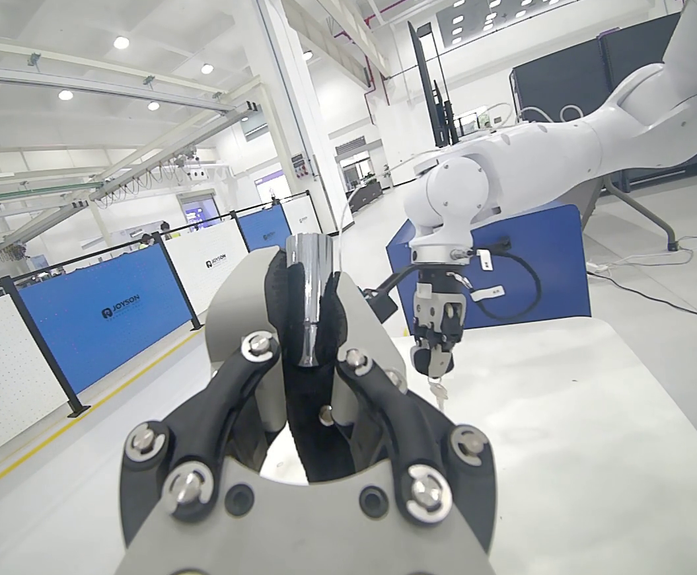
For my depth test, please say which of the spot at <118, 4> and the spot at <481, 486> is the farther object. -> spot at <118, 4>
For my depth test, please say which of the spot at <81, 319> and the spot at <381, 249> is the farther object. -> spot at <381, 249>
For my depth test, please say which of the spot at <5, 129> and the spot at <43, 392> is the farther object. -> spot at <5, 129>
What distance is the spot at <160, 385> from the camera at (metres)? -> 2.3
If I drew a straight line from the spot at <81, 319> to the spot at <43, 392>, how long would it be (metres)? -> 0.6
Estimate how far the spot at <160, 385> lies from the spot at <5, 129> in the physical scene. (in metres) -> 4.9
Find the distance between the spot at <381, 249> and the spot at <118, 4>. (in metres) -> 5.0
